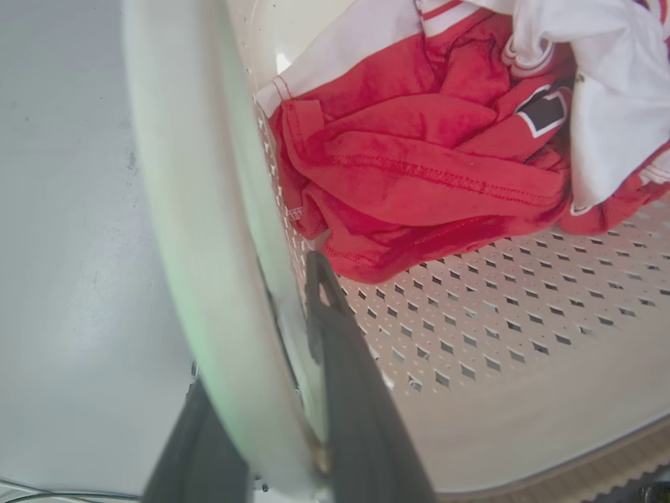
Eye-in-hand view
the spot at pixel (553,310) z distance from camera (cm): 23.3
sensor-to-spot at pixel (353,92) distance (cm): 22.4
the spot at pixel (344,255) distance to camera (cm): 24.1
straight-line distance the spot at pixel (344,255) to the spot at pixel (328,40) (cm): 14.3
